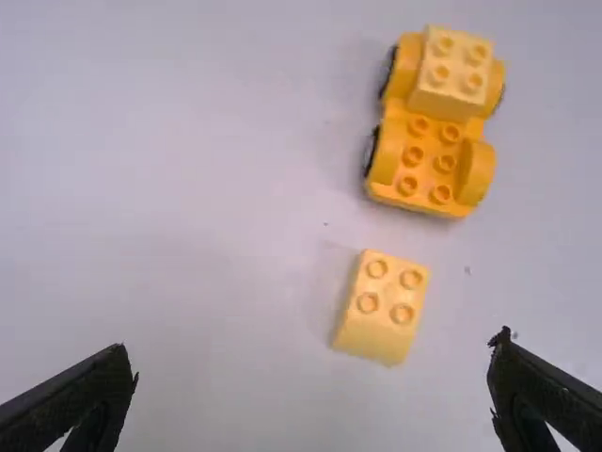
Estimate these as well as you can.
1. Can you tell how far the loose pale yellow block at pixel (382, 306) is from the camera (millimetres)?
I'd say 164mm.
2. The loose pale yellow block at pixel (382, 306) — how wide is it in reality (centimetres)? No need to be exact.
I'd say 3cm.
